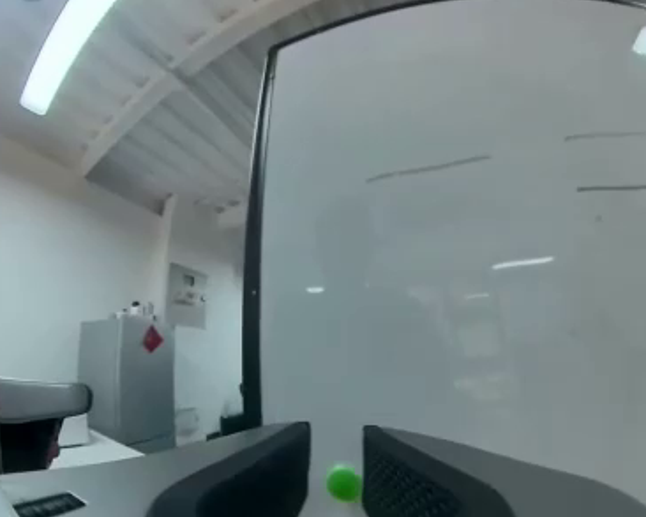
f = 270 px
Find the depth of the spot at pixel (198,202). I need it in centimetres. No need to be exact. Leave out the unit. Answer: 331
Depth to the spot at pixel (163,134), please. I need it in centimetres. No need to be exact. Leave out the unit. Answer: 228
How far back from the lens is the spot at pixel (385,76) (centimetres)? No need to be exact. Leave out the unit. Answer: 34
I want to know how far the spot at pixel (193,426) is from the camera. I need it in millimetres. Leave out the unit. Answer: 2449
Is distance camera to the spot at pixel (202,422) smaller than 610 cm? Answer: yes
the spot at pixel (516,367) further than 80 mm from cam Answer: yes
